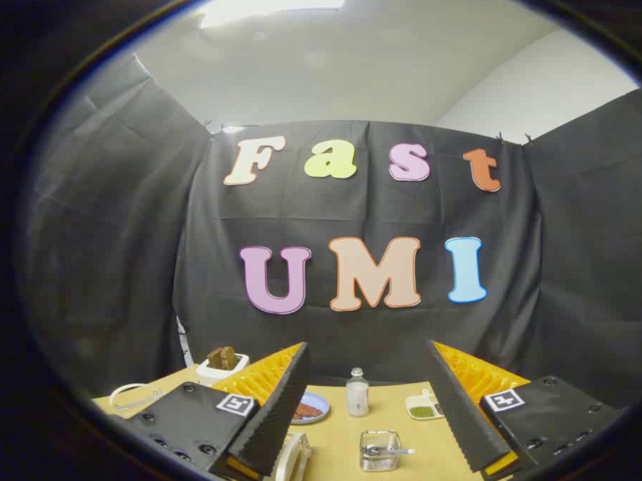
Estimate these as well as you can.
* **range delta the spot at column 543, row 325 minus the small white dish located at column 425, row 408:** 6.4 inches
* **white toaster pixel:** column 211, row 375
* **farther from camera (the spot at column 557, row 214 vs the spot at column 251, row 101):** the spot at column 251, row 101
